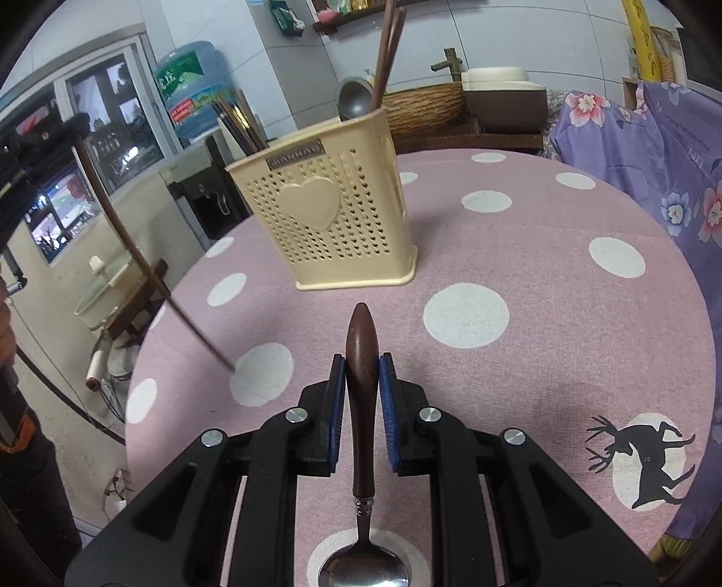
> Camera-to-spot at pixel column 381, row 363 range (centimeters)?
Roughly 11.3 centimetres.
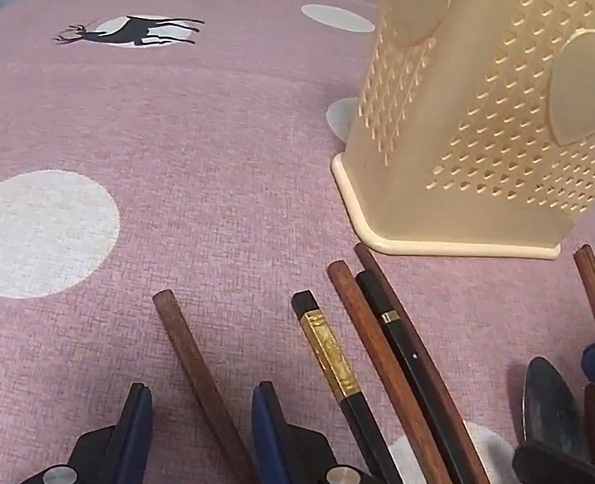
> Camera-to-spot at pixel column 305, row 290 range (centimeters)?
Roughly 16.2 centimetres.
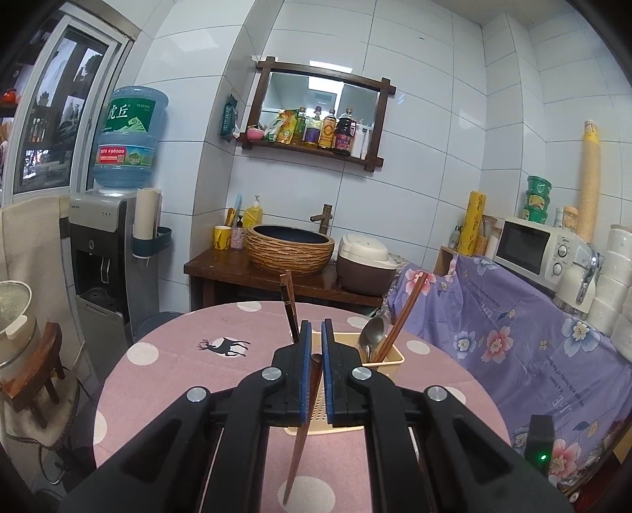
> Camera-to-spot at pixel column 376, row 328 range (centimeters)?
Roughly 32.2 centimetres.
